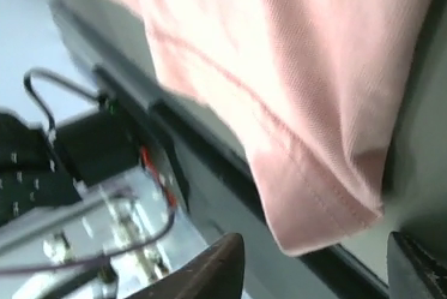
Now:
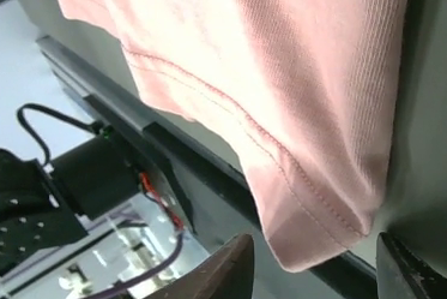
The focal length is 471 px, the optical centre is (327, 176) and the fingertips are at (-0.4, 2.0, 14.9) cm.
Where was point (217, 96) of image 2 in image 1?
[234, 86]
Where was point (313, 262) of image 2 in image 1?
[313, 246]
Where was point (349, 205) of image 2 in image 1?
[356, 198]
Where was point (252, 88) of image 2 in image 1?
[268, 84]
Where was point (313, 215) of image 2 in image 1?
[322, 201]
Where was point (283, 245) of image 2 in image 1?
[285, 227]
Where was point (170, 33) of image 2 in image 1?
[195, 22]
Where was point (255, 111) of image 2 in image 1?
[271, 103]
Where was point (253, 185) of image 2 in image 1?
[258, 171]
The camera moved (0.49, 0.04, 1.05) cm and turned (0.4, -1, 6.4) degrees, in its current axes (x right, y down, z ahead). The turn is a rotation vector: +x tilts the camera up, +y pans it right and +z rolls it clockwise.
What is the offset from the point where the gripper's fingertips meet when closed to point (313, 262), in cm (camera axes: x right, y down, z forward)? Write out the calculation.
Same point in image 1: (313, 246)
Lens distortion: small
Without the rotation = (313, 246) rotated by (-0.4, 1, -6.4) degrees = (329, 250)
Disparity in x = 329 - 313 = 16 px
Pixels from centre = 329 - 327 = 2 px
Depth = (focal length · move right - pixels from centre · move ahead) / disparity = (471 · 0.49 - 2 · 1.05) / 16 = (230.79 - 2.1) / 16 = 228.69 / 16 = 14.3 cm
Right of the camera = (x - centre x) · depth / focal length = (313 - 327) · 14.3 / 471 = -0.4 cm
Down from the camera = (y - centre y) · depth / focal length = (262 - 176) · 14.3 / 471 = 2.6 cm
From the fingertips = (right, down, depth) - fingertips = (-0.4, 2.6, 14.3) - (-0.4, 2.0, 14.9) = (0.0, 0.6, -0.6) cm
Between the fingers? yes
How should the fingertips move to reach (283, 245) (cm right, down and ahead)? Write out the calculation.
Same point in image 1: (285, 227)
Lens distortion: small
Without the rotation = (285, 227) rotated by (-0.4, 1, -6.4) degrees = (299, 234)
Disparity in x = 299 - 283 = 16 px
Pixels from centre = 299 - 327 = -28 px
Depth = (focal length · move right - pixels from centre · move ahead) / disparity = (471 · 0.49 - (-28) · 1.05) / 16 = (230.79 - (-29.4)) / 16 = 260.19 / 16 = 16.3 cm
Right of the camera = (x - centre x) · depth / focal length = (283 - 327) · 16.3 / 471 = -1.5 cm
Down from the camera = (y - centre y) · depth / focal length = (245 - 176) · 16.3 / 471 = 2.4 cm
From the fingertips = (right, down, depth) - fingertips = (-1.5, 2.4, 16.3) - (-0.4, 2.0, 14.9) = (-1.1, 0.4, 1.4) cm
Between the fingers? maybe
